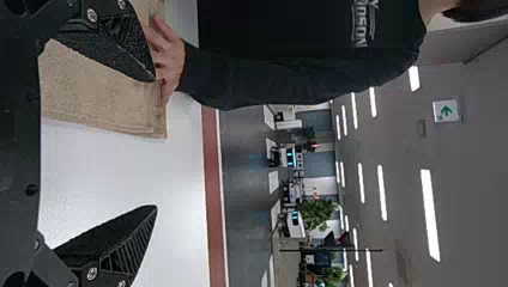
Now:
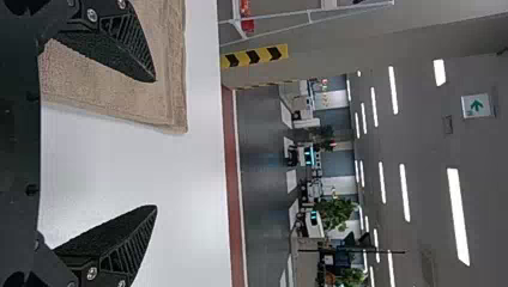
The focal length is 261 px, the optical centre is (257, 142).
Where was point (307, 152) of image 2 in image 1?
[289, 153]
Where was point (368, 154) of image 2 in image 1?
[349, 155]
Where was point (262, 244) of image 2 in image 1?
[244, 245]
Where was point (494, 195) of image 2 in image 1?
[461, 195]
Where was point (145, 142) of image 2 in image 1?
[125, 150]
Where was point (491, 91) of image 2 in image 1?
[459, 97]
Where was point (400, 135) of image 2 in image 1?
[378, 137]
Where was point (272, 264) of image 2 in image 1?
[254, 265]
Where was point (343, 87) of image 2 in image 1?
hidden
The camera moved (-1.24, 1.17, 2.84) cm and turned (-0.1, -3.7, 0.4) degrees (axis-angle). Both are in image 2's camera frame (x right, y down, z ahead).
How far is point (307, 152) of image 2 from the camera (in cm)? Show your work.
Match in image 1: (289, 153)
Lens distortion: small
Corrected for the turn = (289, 153) rotated by (0.1, 3.7, -0.4) degrees = (306, 152)
Disparity in x = 306 - 307 = -1 px, too small to triangulate
Estimated depth ~ 709.0 cm
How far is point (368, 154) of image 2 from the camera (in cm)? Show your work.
Match in image 1: (349, 155)
Lens distortion: small
Corrected for the turn = (349, 155) rotated by (0.1, 3.7, -0.4) degrees = (368, 154)
Disparity in x = 368 - 368 = 0 px, too small to triangulate
Estimated depth ~ 877.1 cm
